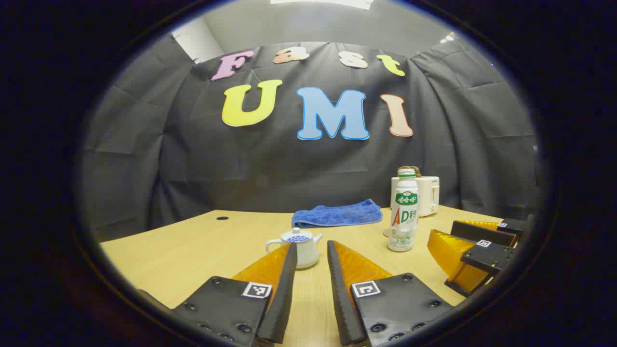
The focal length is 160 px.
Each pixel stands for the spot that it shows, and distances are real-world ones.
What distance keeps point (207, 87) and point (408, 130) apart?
126.7 centimetres

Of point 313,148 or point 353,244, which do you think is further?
point 313,148

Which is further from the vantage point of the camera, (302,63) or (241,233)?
(302,63)

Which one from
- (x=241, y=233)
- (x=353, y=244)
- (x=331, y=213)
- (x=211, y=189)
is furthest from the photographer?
(x=211, y=189)

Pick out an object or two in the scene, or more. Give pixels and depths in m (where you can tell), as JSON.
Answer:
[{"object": "white water bottle", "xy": [404, 210]}, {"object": "small white teapot", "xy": [299, 247]}, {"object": "folded blue towel", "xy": [337, 213], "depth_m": 0.576}, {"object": "wooden table", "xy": [192, 255]}]

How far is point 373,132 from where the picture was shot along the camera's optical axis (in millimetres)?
722

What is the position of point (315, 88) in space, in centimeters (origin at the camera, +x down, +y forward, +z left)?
(-52.2, 69.8, -2.3)

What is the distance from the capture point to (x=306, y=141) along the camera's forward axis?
707 millimetres

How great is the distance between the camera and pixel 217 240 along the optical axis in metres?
0.357

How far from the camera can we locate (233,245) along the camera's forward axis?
0.343 m

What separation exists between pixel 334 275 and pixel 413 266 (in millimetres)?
245

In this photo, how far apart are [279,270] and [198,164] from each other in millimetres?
817

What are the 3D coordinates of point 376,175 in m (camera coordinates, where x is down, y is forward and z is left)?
(-0.005, 0.723, -0.320)

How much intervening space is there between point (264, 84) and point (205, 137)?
454 mm

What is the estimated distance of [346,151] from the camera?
718 millimetres

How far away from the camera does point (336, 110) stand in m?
0.707

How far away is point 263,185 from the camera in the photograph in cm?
71.0

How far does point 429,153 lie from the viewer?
0.716 metres
